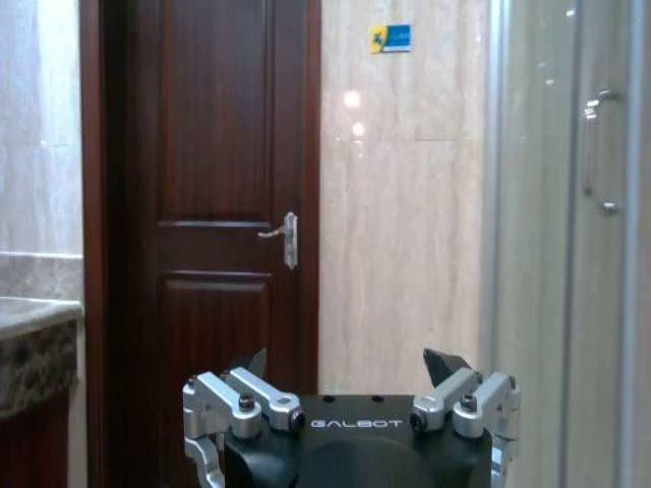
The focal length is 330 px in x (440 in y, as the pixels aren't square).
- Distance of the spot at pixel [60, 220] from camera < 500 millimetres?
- No
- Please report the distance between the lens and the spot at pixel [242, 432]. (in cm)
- I'd say 11.7 centimetres.
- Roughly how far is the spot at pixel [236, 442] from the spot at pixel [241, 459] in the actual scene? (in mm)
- About 7 millimetres, straight-line.
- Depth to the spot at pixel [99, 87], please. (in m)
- Close to 1.120 metres.
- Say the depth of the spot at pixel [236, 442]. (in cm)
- That's 11.7 centimetres.
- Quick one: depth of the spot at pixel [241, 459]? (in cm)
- Looks like 11.2 centimetres.
